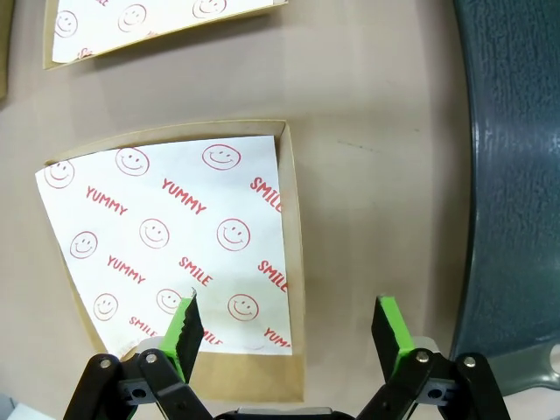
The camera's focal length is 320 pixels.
Operator: How far does pixel 196,134 lie from the point of view of this shot?
Robot: Roughly 14.1 centimetres from the viewpoint.
Operator: Does pixel 387,128 sit beyond the 20 centimetres mark from the camera? Yes or no?
Robot: No.
Operator: What distance is pixel 192,124 from the camera at?
Robot: About 14.5 centimetres.
